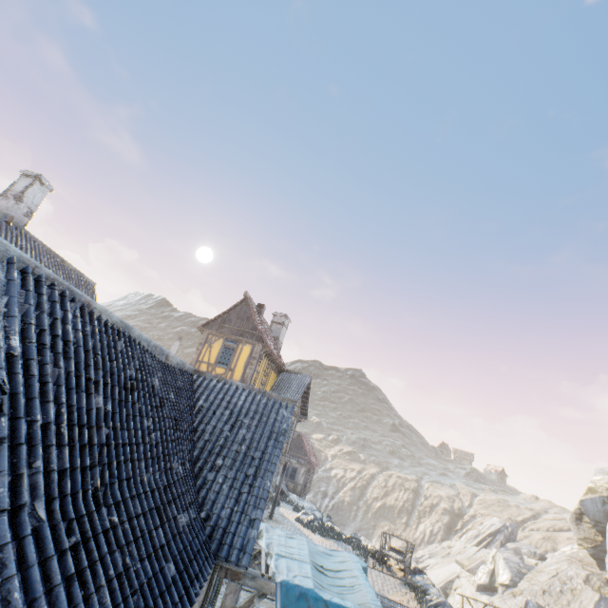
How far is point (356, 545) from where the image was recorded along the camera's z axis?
20891 millimetres

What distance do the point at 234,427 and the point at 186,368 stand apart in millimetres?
2036

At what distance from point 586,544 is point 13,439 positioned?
49507mm

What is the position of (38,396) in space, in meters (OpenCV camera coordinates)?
(-2.48, 0.87, 2.84)

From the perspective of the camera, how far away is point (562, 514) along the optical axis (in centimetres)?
5984

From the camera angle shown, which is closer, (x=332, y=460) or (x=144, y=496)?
(x=144, y=496)

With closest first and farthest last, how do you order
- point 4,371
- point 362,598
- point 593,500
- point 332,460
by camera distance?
point 4,371 → point 362,598 → point 593,500 → point 332,460

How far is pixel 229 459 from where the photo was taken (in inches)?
264

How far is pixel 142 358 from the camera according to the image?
5469 millimetres

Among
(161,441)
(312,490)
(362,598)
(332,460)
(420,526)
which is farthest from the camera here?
(332,460)

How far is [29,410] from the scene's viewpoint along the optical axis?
2.66 m

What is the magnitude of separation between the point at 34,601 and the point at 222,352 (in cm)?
1732

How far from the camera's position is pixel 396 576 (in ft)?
58.2

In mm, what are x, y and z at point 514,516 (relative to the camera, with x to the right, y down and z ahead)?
(39368, 39724, 56875)

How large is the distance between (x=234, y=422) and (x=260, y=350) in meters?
11.4

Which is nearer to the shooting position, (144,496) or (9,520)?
(9,520)

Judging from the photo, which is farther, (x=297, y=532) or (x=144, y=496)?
(x=297, y=532)

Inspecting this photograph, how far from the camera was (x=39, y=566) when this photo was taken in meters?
2.20

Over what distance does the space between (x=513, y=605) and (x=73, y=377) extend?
42.9 meters

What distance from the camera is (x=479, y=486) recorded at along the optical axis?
75.4 meters

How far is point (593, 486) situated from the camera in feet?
102

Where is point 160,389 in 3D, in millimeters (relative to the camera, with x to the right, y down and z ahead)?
(-2754, 1645, 5816)

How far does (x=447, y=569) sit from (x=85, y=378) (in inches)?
2059
